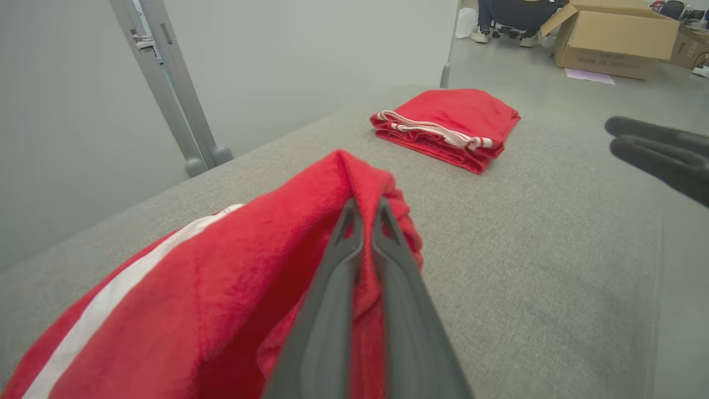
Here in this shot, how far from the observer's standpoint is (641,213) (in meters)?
0.299

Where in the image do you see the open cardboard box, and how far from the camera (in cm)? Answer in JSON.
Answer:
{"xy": [610, 36], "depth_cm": 144.9}

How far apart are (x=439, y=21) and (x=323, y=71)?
0.640 metres

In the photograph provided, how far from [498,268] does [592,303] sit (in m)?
0.081

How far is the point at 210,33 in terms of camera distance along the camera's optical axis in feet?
1.729

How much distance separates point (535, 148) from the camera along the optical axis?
0.383m

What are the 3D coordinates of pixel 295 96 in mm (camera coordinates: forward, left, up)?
(740, 159, 259)

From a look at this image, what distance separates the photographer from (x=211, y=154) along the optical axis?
0.637 m

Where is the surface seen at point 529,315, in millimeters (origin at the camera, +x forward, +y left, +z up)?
(207, -138, -98)

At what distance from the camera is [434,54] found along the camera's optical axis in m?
1.163

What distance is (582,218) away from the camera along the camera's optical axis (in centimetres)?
28.7

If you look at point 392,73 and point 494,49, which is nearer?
point 392,73

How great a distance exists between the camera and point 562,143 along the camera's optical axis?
15.57 inches

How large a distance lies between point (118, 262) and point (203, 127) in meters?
0.428

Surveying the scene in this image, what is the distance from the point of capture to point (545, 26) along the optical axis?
2001mm

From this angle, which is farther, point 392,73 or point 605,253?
point 392,73

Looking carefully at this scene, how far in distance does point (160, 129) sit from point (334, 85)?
1.587 ft
